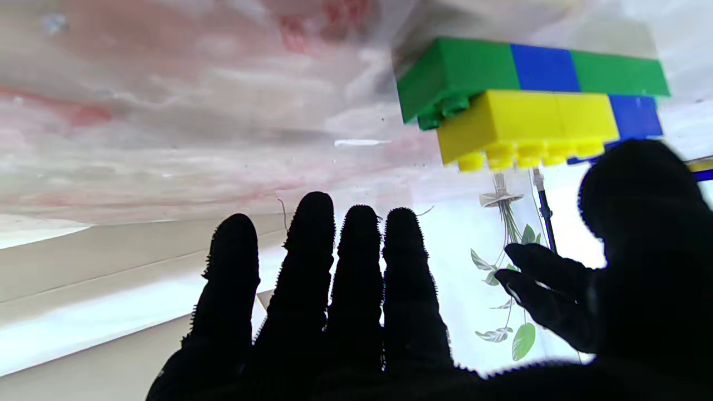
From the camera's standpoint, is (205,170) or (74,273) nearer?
(205,170)

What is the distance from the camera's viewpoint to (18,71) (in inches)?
3.58

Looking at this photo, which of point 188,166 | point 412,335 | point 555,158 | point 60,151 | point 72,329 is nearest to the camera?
point 412,335

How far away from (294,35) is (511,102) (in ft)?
0.25

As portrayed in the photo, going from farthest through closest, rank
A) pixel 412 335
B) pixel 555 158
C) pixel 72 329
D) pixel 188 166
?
pixel 72 329, pixel 188 166, pixel 555 158, pixel 412 335

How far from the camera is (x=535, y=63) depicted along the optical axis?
0.11 metres

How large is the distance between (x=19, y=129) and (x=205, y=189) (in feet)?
0.49

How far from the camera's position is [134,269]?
0.40 m

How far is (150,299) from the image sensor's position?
39.7 centimetres

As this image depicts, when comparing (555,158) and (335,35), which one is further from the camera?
(555,158)

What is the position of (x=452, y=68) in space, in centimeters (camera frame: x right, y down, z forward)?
(3.6, -4.4, 10.2)

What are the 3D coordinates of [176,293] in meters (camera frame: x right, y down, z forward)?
(-0.232, 0.129, 0.415)

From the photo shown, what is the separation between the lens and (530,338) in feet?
2.63

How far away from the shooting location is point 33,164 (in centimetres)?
16.4

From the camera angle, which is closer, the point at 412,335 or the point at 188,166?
the point at 412,335

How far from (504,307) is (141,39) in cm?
88.9

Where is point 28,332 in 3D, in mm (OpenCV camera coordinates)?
(-353, 148, 329)

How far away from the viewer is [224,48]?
9.4 cm

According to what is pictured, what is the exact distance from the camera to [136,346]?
379 millimetres

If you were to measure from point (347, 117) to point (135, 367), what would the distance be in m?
0.42

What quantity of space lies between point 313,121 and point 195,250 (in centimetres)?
36.5

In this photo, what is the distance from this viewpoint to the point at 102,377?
0.35 meters

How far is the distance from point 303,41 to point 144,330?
44.1cm
